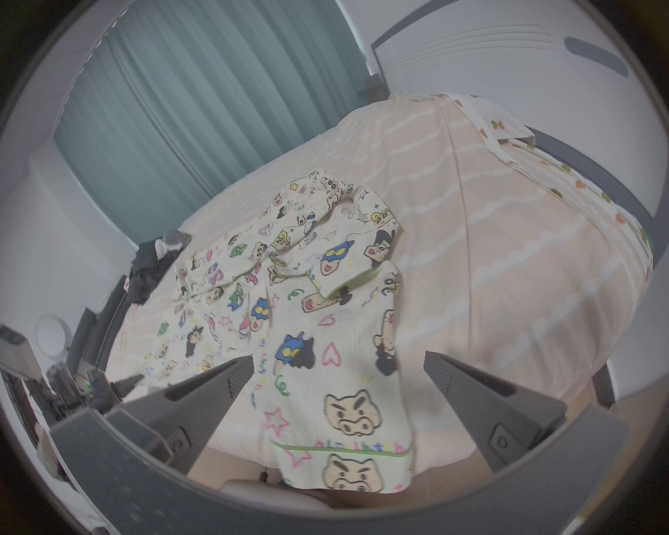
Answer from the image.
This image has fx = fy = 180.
Checking the spot at (432, 390) against the spot at (344, 297), the one with less depth is the spot at (432, 390).
Measured from the camera, the spot at (184, 311) is 0.337 metres away.
Judging by eye, the spot at (344, 401) is 0.133 metres from the camera.
Of the spot at (434, 308) and the spot at (257, 239), the one farther from the camera is the spot at (257, 239).
The depth of the spot at (290, 275) is 0.252 metres.
The straight-line distance between the spot at (344, 297) and the spot at (257, 239) is 0.272 metres.
